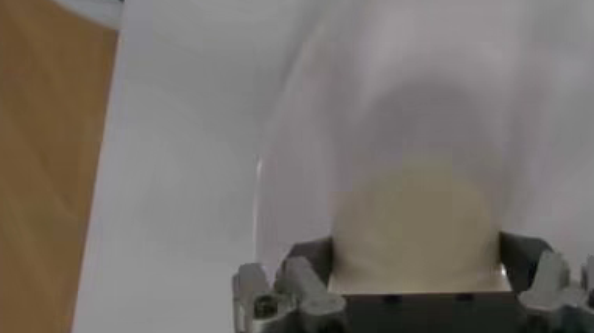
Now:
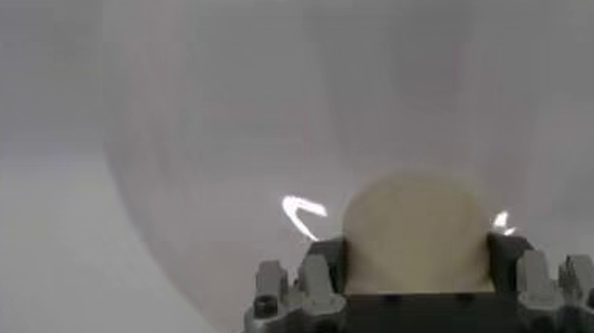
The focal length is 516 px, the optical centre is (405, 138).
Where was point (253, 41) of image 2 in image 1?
[428, 152]
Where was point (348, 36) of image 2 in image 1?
[536, 165]
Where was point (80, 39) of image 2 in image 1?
[243, 113]
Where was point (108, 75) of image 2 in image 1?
[271, 169]
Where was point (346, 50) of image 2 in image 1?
[531, 181]
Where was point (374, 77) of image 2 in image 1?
[558, 216]
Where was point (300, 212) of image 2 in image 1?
out of view
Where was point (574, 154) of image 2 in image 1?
out of view
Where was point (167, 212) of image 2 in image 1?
hidden
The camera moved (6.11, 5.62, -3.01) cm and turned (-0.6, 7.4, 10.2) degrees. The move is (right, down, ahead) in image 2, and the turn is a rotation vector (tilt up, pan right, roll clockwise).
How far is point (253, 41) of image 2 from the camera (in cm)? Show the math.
In image 1: (428, 152)
Lens distortion: small
With the camera's turn undone = (428, 152) rotated by (0.6, -7.4, -10.2) degrees = (363, 148)
Disparity in x = 363 − 253 = 110 px
Pixels from centre = 363 − 405 = -42 px
Depth = (focal length × move right − pixels from centre × move ahead) / disparity = (516 × 6.11 − (-42) × (-3.01)) / 110 = (3152.76 − 126.42) / 110 = 3026.34 / 110 = 27.5 cm
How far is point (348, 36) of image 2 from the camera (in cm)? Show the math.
In image 1: (536, 165)
Lens distortion: small
With the camera's turn undone = (536, 165) rotated by (0.6, -7.4, -10.2) degrees = (469, 142)
Disparity in x = 469 − 348 = 121 px
Pixels from centre = 469 − 405 = 64 px
Depth = (focal length × move right − pixels from centre × move ahead) / disparity = (516 × 6.11 − 64 × (-3.01)) / 121 = (3152.76 − (-192.64)) / 121 = 3345.4 / 121 = 27.6 cm
